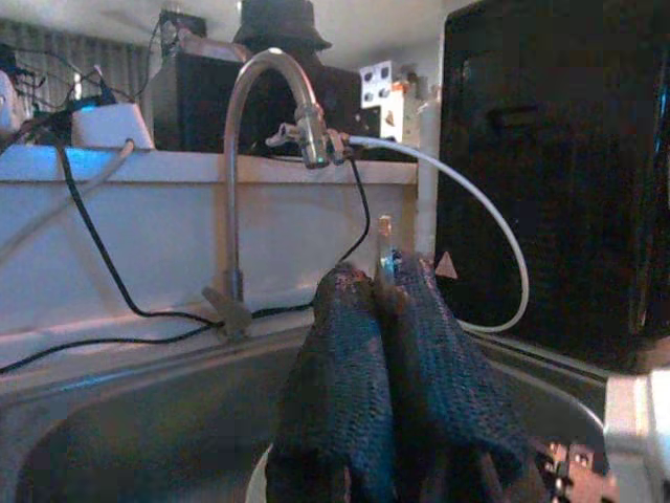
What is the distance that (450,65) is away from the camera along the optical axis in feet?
1.974

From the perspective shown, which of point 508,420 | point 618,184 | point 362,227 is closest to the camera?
point 508,420

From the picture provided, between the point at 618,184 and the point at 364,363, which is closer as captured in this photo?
the point at 364,363

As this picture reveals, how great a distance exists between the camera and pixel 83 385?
443mm

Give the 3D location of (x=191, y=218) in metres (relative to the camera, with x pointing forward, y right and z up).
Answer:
(0.549, -0.189, 0.051)

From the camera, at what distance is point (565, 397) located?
459mm

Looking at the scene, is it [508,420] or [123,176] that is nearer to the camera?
[508,420]

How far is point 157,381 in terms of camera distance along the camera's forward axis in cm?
47.5

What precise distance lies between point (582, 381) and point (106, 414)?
1.678ft

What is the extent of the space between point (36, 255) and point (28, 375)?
0.129m

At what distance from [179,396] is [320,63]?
58.1cm

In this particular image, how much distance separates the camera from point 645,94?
43.0 cm

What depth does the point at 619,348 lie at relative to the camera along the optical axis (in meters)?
0.487

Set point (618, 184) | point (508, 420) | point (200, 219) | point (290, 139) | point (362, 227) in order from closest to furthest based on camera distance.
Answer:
point (508, 420) < point (290, 139) < point (618, 184) < point (200, 219) < point (362, 227)

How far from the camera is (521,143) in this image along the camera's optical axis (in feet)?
1.761

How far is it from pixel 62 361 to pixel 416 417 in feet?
1.783

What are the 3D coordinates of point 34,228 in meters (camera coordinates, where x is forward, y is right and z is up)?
(0.453, -0.324, 0.032)

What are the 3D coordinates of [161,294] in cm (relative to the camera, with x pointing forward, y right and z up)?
(55.2, -22.7, -4.8)

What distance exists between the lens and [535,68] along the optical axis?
20.04 inches

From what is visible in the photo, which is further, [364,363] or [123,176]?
[123,176]

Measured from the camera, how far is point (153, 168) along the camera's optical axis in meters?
0.493

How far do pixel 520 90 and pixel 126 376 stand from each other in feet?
1.888

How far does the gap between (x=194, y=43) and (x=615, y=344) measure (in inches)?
26.50
